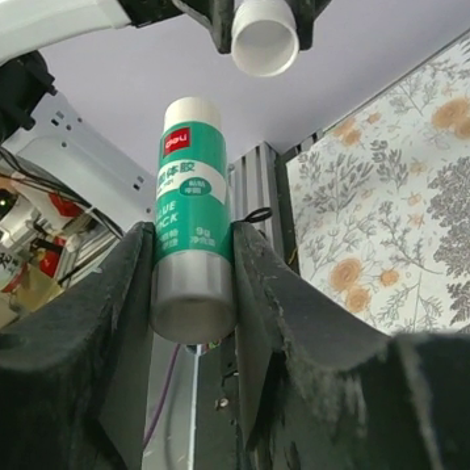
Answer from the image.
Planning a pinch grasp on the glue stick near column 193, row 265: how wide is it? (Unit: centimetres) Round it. 2 centimetres
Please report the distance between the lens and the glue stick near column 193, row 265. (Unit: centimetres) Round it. 12 centimetres
